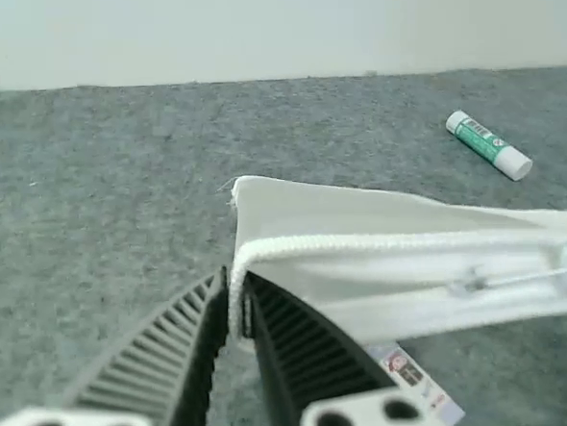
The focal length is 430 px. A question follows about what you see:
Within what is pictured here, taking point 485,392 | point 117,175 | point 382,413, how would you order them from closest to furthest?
point 382,413
point 485,392
point 117,175

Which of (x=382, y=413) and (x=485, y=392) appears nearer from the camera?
(x=382, y=413)

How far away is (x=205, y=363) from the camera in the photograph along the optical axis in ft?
0.325

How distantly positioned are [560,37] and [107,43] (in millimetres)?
493

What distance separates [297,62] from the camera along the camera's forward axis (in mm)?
471

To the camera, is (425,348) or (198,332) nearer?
(198,332)

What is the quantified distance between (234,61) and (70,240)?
25.7 centimetres

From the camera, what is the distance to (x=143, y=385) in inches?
3.24

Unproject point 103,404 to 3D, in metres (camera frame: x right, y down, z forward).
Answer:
(-0.032, 0.034, 0.077)

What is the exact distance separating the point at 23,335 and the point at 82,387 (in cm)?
22.2

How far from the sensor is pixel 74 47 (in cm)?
42.8

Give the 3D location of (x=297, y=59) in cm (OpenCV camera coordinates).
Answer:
(1.5, -16.6, 46.9)

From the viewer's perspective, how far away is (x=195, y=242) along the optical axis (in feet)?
1.023

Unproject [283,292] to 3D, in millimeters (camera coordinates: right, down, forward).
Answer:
(0, 22, 120)

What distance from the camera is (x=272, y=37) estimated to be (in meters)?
0.448

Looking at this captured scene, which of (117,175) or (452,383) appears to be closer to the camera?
(452,383)

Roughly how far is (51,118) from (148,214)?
0.162 metres

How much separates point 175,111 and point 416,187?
0.763ft

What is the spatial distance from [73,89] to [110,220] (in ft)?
0.615

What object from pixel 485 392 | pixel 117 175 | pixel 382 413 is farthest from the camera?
pixel 117 175

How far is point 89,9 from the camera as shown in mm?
407

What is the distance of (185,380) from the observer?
0.084 metres

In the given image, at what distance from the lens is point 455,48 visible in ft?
1.591
